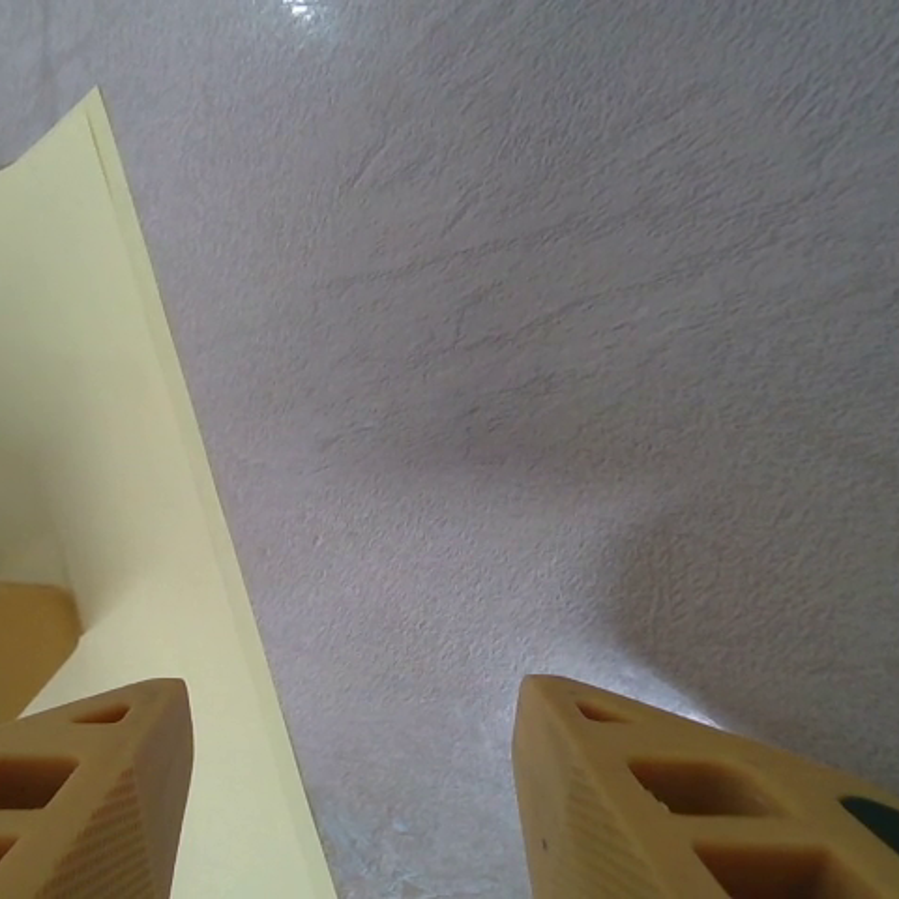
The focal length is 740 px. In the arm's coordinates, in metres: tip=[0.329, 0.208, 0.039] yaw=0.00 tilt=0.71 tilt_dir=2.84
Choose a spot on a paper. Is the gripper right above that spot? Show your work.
Paper: pixel (10, 281)
Where the gripper would land: (473, 623)
Gap right in the picture ≈ -0.132 m
Gap up in the picture ≈ 0.048 m
Picture right, in the arm's axes = (cos(yaw), sin(yaw)) = (cos(0.00), sin(0.00)) = (1.000, 0.000)
Picture up, in the arm's axes = (-sin(yaw), cos(yaw)) = (0.000, 1.000)
Move = gap right * picture right + gap up * picture up = -0.132 * (1.000, 0.000) + 0.048 * (0.000, 1.000) = (-0.132, 0.048) m
New position = tip + move = (0.329, 0.208) + (-0.132, 0.048) = (0.197, 0.256) m
Distance to move = sqrt((-0.132)^2 + 0.048^2) = 0.140 m
Lined up (within 0.02 m)? 0.140 >= 0.02, so no
